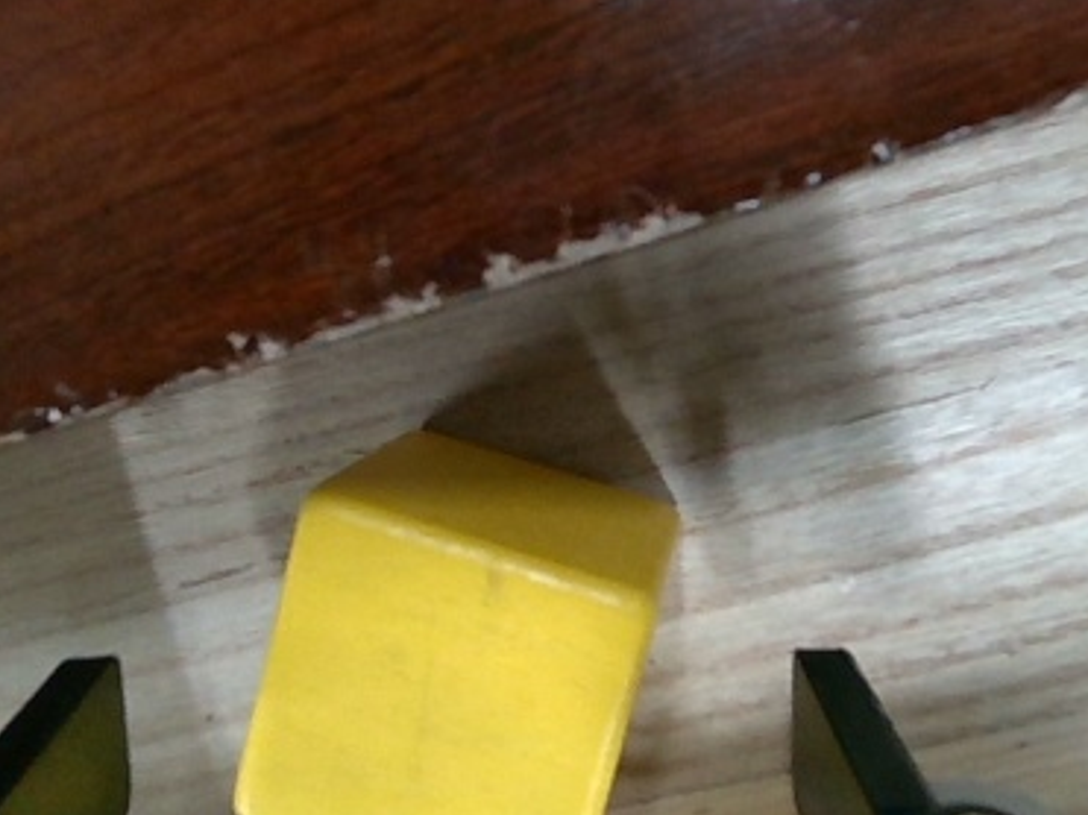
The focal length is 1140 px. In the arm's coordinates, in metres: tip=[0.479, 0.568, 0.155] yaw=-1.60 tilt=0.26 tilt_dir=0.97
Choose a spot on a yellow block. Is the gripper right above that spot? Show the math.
Yellow block: at (464, 622)
Where the gripper would land: (460, 672)
Gap right in the picture ~ 0.005 m
Gap up in the picture ~ 0.011 m
Picture right, in the arm's axes = (cos(yaw), sin(yaw)) = (cos(-1.60), sin(-1.60)) = (-0.029, -1.000)
Picture up, in the arm's axes = (-sin(yaw), cos(yaw)) = (1.000, -0.029)
Move = gap right * picture right + gap up * picture up = 0.005 * (-0.029, -1.000) + 0.011 * (1.000, -0.029) = (0.011, -0.005) m
New position = tip + move = (0.479, 0.568) + (0.011, -0.005) = (0.490, 0.563) m
Length of the move = sqrt(0.011**2 + (-0.005)**2) = 0.012 m
Lined up (within 0.02 m)? 0.012 < 0.02, so yes
